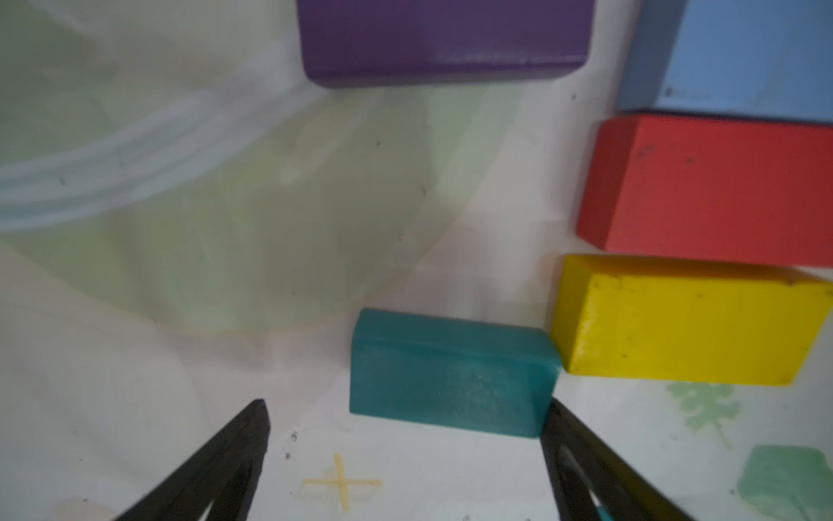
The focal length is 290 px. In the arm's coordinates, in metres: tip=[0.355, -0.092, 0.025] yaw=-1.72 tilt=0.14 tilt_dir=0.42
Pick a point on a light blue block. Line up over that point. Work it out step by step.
Light blue block: pixel (744, 54)
Spot straight below the gripper: (407, 417)
Error right in the image ≈ 0.069 m
Error up in the image ≈ 0.094 m
Image right, in the arm's axes = (cos(yaw), sin(yaw)) = (cos(-1.72), sin(-1.72)) = (-0.149, -0.989)
Image up, in the arm's axes = (-sin(yaw), cos(yaw)) = (0.989, -0.149)
Move = error right * image right + error up * image up = 0.069 * (-0.149, -0.989) + 0.094 * (0.989, -0.149) = (0.083, -0.082) m
Goal = tip + move = (0.355, -0.092) + (0.083, -0.082) = (0.438, -0.174) m
Distance to move = sqrt(0.083^2 + (-0.082)^2) = 0.117 m
Lined up to begin with (within 0.02 m)? 0.117 >= 0.02, so no
